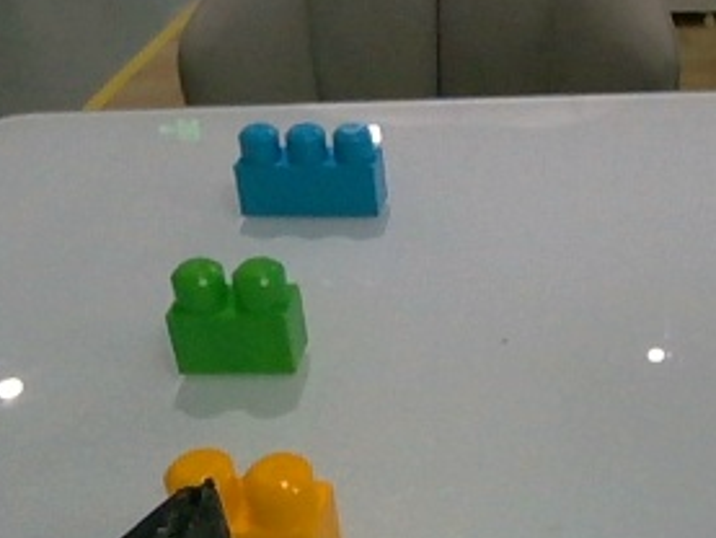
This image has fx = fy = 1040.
How much more remote from the camera is the spot at pixel 484,37 than the spot at pixel 427,534?
=> 59.2 centimetres
am i right that the spot at pixel 401,322 is further from camera than the spot at pixel 264,50
Reply YES or NO.
=> NO
Please compute the straight-line distance between the spot at pixel 394,262 and the spot at pixel 401,322.
=> 6.7 centimetres
For this image, determine the depth of the spot at pixel 518,358.
=> 55.1 centimetres
Is the distance from the camera to the spot at pixel 394,262 smaller than the distance from the camera to the spot at pixel 637,536? Reply YES or NO.
=> NO
how far away is the spot at pixel 264,50 from the spot at pixel 637,536
=> 71.6 centimetres
